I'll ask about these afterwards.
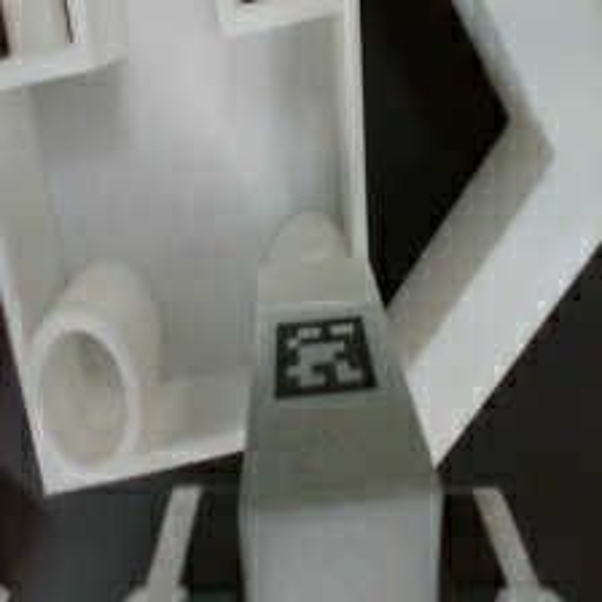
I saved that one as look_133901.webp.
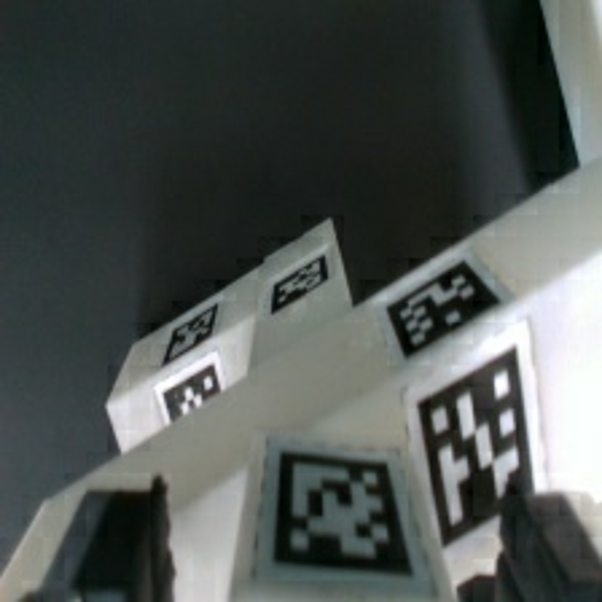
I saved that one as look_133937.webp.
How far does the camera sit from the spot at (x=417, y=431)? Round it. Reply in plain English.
Roughly 0.09 metres from the viewpoint.
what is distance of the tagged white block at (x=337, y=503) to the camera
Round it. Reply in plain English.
Somewhere near 0.07 metres.
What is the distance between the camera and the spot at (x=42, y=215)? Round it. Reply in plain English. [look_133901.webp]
0.14 metres, roughly.
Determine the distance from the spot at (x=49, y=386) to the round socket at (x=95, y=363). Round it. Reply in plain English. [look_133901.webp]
About 0.02 metres apart.
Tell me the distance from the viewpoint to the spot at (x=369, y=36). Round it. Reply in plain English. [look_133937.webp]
Roughly 0.17 metres.
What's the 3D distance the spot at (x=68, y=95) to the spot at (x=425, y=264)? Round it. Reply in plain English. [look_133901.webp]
Just about 0.12 metres.
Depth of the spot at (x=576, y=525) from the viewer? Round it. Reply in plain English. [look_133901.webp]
0.17 metres.
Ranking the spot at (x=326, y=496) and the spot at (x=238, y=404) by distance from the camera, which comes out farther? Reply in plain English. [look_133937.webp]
That would be the spot at (x=238, y=404).
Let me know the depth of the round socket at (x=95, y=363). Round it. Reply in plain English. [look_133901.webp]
That's 0.15 metres.
